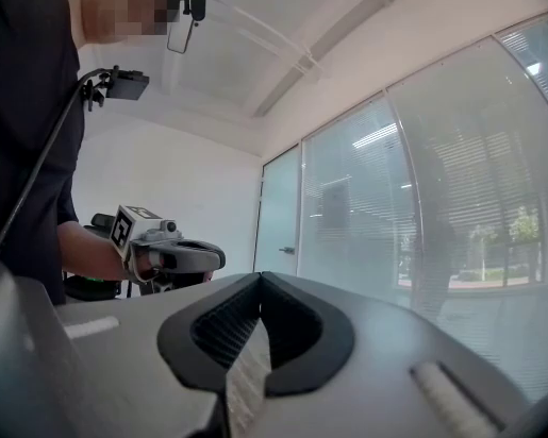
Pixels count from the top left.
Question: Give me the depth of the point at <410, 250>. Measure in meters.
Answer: ~0.81 m

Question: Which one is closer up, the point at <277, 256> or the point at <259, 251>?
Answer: the point at <277, 256>

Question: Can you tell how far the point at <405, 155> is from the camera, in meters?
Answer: ~0.84 m

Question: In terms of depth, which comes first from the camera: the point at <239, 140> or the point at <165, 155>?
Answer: the point at <165, 155>

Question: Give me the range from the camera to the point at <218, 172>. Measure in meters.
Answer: ~2.09 m

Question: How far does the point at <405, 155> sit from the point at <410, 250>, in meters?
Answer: ~0.59 m

